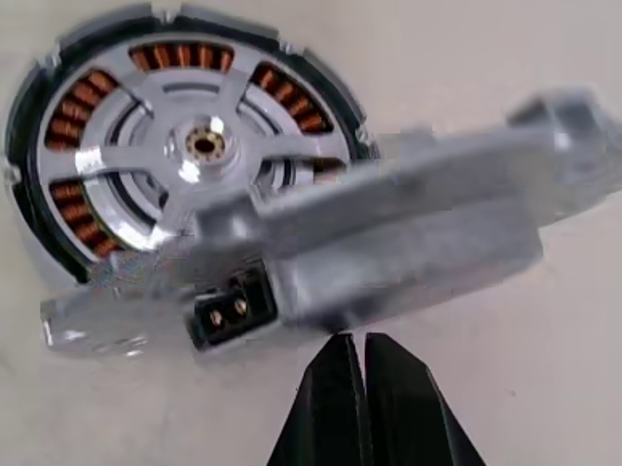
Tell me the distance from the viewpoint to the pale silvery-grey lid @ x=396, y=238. 91 millimetres or so.
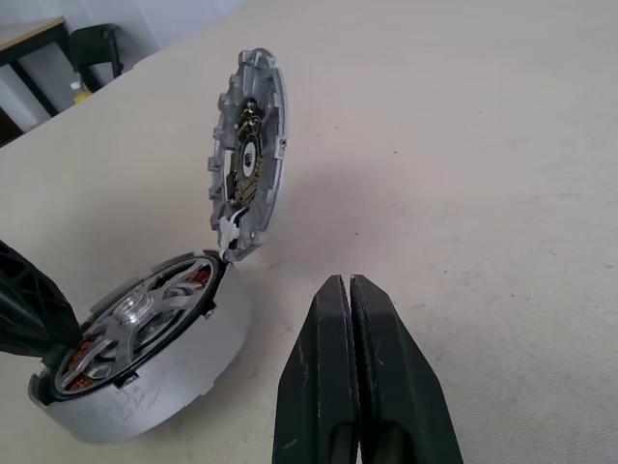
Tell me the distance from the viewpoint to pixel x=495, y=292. 155 millimetres or so.
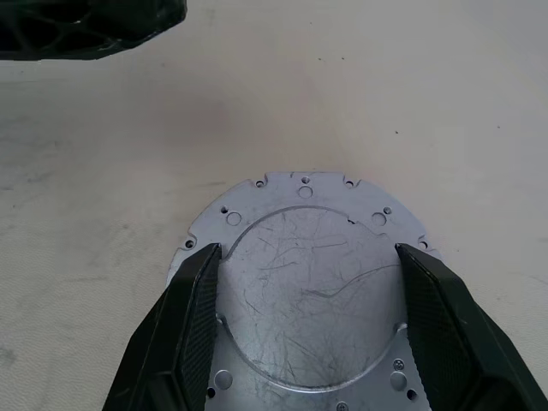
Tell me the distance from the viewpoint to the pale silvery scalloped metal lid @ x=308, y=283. 98 millimetres or so.
